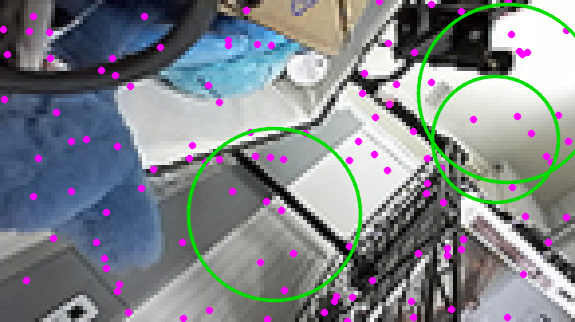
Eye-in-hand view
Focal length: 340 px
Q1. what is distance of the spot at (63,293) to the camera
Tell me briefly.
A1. Looks like 0.40 meters.

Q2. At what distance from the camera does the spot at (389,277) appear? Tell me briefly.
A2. Roughly 0.43 meters.

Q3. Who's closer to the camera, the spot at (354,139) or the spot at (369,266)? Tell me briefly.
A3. Looks like the spot at (369,266).

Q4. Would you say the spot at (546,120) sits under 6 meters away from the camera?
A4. yes

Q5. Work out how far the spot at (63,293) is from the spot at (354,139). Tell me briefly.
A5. Just about 1.16 meters.

